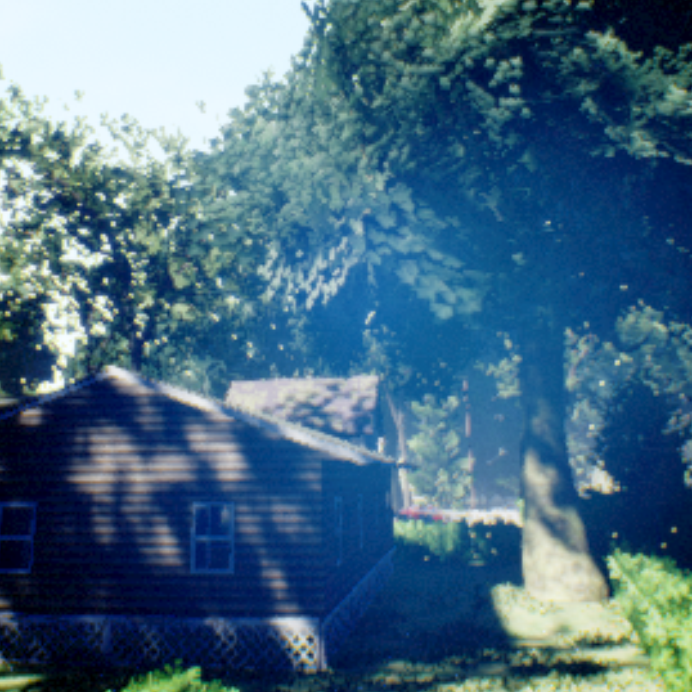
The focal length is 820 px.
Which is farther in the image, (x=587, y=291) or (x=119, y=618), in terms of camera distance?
(x=587, y=291)

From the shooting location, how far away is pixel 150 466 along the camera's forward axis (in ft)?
67.7

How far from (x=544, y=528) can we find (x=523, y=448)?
2509 millimetres

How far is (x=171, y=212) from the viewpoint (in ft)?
145

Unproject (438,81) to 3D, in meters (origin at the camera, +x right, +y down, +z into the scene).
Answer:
(2.15, -6.25, 18.62)

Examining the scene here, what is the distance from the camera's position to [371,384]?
63903 millimetres

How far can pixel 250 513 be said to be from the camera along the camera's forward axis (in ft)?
66.2

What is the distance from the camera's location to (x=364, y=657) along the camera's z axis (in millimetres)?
21063

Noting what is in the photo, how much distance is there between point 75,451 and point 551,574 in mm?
15083

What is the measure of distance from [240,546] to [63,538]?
174 inches

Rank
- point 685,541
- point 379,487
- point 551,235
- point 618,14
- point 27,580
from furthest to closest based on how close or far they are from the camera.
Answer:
point 685,541 > point 379,487 > point 551,235 > point 27,580 > point 618,14

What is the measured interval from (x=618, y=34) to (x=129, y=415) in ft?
50.3

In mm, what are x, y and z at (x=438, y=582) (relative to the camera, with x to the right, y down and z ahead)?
(3574, 9088, 35336)

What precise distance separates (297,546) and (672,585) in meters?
8.06

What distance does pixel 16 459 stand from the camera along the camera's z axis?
21083 mm

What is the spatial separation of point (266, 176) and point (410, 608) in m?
14.4

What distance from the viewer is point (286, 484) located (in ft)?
66.1

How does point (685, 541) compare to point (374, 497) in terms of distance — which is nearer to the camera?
point (374, 497)

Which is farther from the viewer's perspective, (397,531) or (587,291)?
(397,531)

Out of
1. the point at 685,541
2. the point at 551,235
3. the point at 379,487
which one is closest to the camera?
the point at 551,235

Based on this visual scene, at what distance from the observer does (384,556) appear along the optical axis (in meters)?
34.2

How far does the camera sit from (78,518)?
20665 millimetres

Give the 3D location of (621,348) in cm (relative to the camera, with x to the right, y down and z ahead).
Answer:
(717, -12, 2239)
